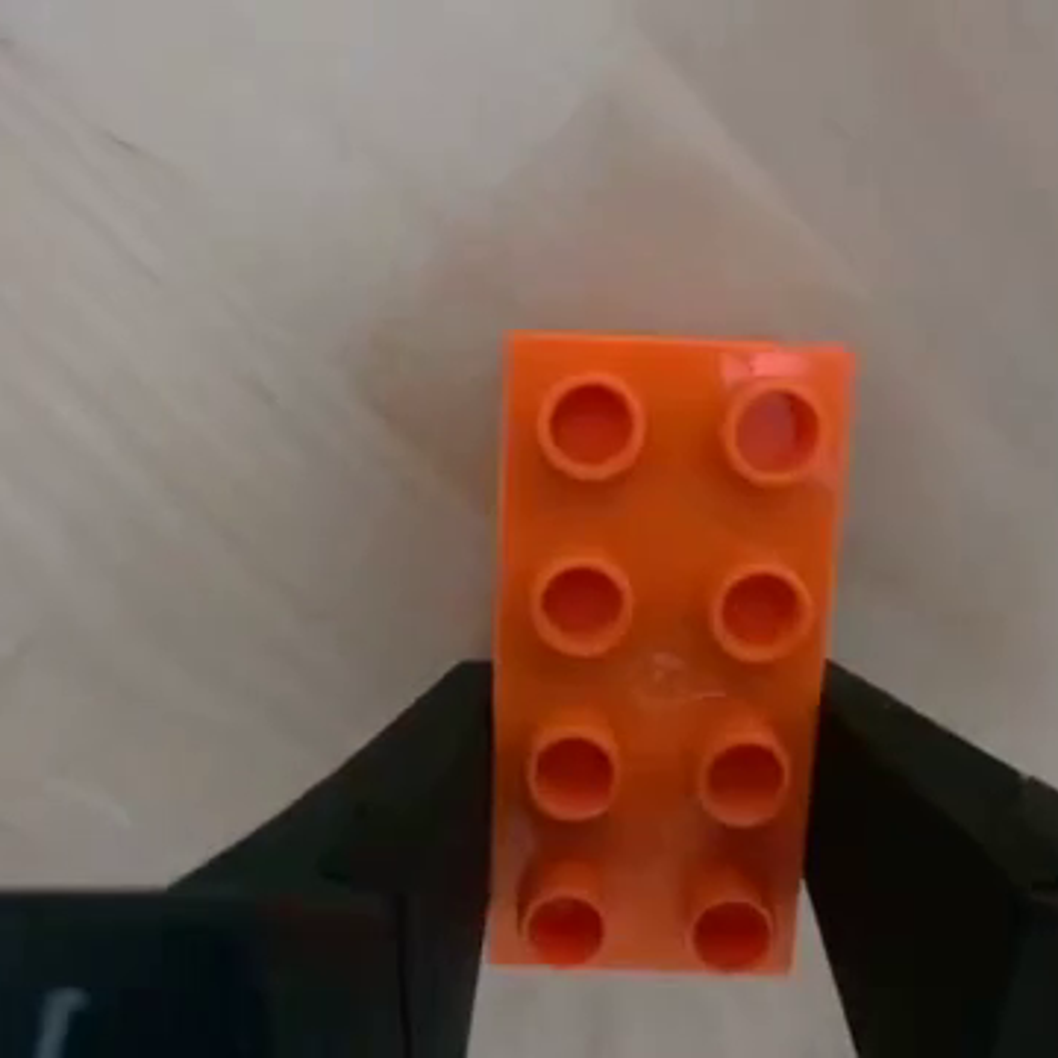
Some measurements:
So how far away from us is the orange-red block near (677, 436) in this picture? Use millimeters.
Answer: Depth: 87 mm.
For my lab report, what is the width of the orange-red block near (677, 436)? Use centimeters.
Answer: 3.1 cm or so.
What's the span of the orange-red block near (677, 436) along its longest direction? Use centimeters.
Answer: Somewhere around 6.2 cm.
